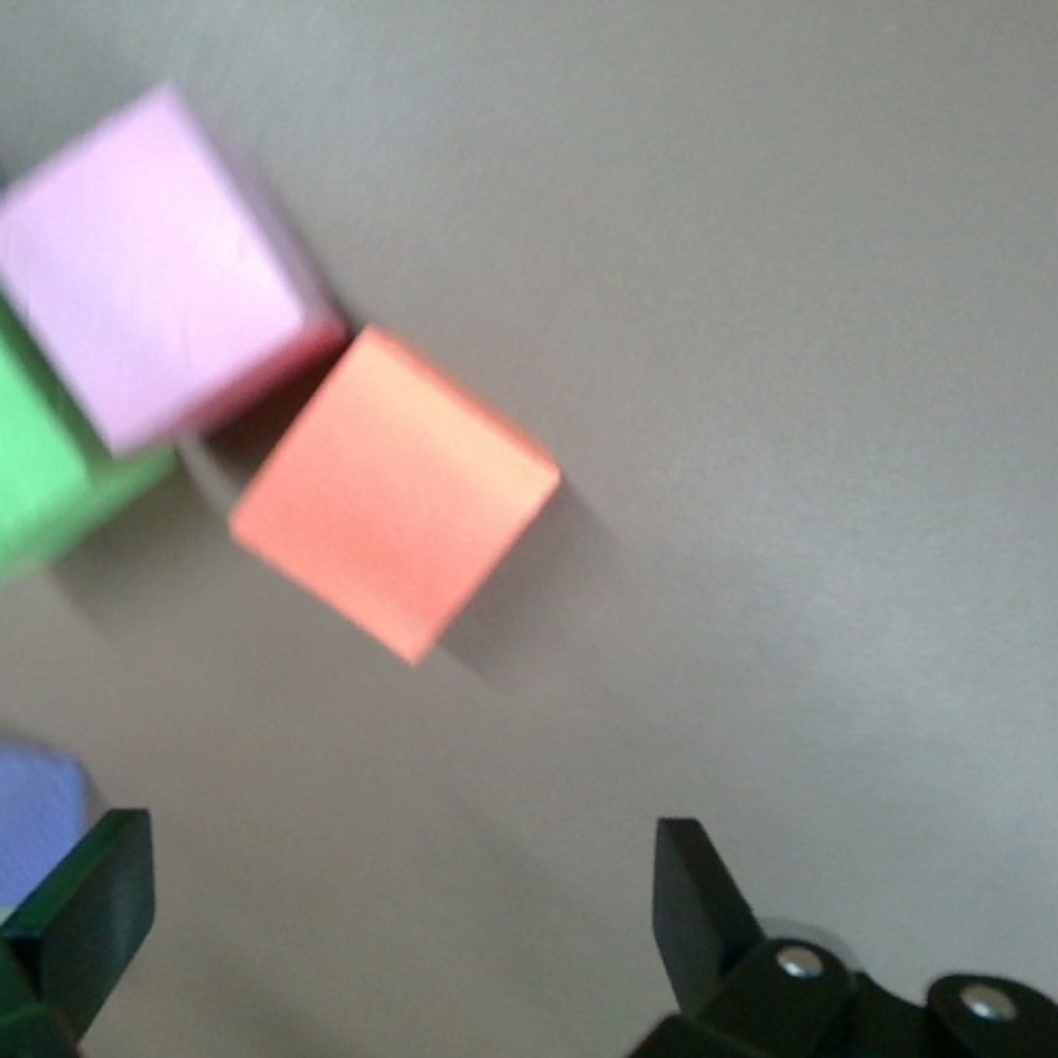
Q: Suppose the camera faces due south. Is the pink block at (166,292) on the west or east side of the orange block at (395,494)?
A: east
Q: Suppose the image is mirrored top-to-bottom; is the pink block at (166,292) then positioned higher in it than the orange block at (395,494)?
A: no
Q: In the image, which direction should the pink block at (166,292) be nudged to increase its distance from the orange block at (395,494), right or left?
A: left
